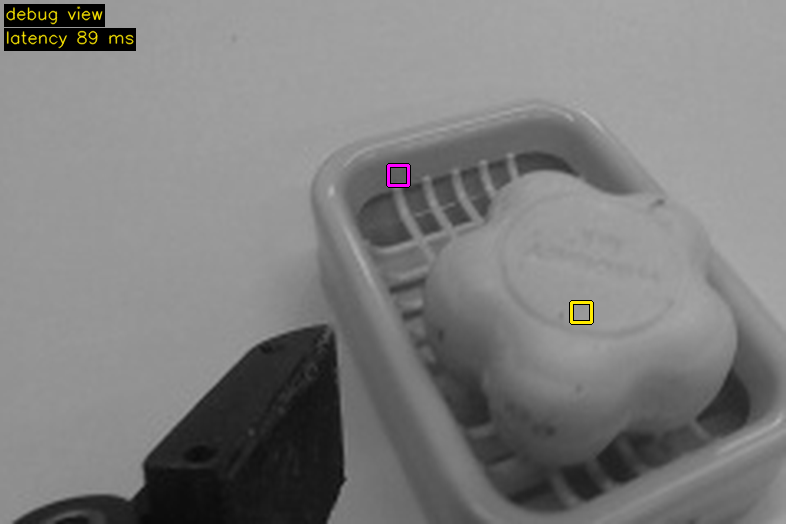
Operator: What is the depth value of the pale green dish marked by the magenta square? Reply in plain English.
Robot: The z-distance from the camera to the pale green dish marked by the magenta square is 19.2 cm.
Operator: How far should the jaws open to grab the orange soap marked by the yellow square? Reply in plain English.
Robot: The width of the orange soap marked by the yellow square is 6.3 cm.
